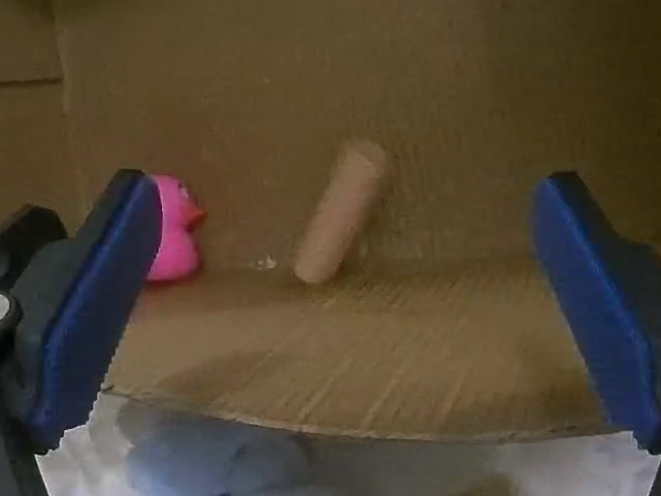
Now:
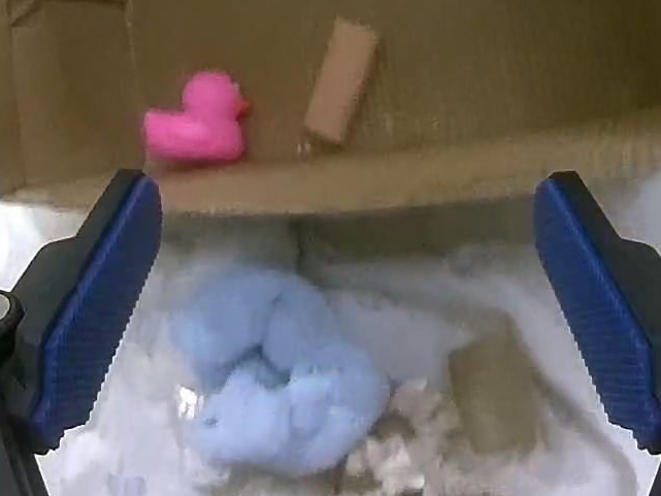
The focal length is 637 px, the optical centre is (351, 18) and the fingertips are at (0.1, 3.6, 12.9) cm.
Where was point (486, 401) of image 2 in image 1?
out of view
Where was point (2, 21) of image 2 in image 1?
out of view
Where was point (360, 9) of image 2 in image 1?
[335, 111]
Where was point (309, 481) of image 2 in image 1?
out of view
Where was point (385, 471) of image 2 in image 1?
out of view
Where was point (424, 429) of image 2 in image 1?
out of view
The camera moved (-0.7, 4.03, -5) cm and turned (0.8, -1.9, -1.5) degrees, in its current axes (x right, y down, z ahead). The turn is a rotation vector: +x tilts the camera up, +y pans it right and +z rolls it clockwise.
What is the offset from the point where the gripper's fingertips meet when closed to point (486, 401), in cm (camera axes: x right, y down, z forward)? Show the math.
Same point in image 1: out of view, so can't triangulate
Estimated depth ≈ 19.2 cm
Right of the camera ≈ 4.8 cm
Down from the camera ≈ 13.6 cm
From the fingertips = (right, down, depth) - fingertips = (4.8, 13.6, 19.2) - (0.1, 3.6, 12.9) = (4.7, 10.0, 6.3) cm
Between the fingers? no
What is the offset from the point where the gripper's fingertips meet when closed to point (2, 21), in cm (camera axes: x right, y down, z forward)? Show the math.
Same point in image 1: out of view, so can't triangulate
Estimated depth ≈ 27.2 cm
Right of the camera ≈ -16.7 cm
Down from the camera ≈ 0.1 cm
From the fingertips = (right, down, depth) - fingertips = (-16.7, 0.1, 27.2) - (0.1, 3.6, 12.9) = (-16.8, -3.5, 14.3) cm
Between the fingers? no
